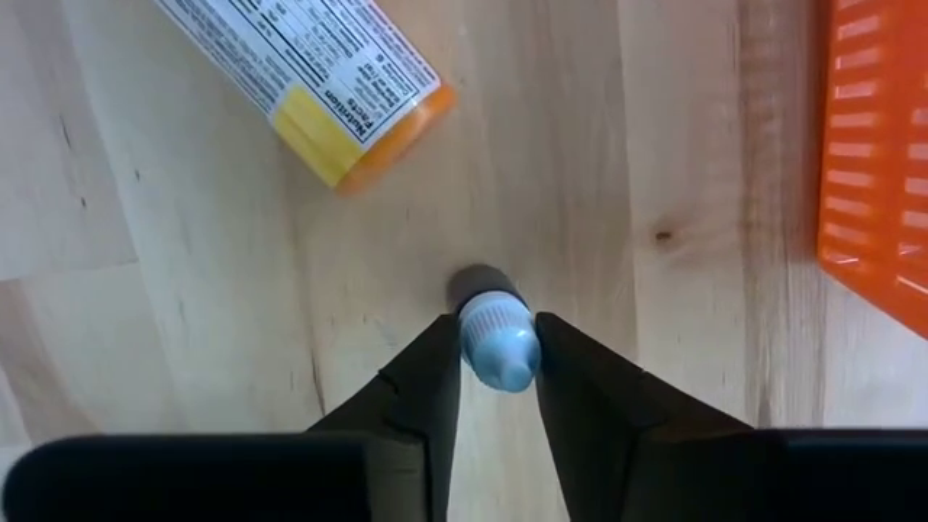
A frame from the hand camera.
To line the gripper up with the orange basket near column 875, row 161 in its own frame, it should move 3.3 inches to the right and 1.5 inches up.
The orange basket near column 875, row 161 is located 3.7 inches from the end effector's fingertips.
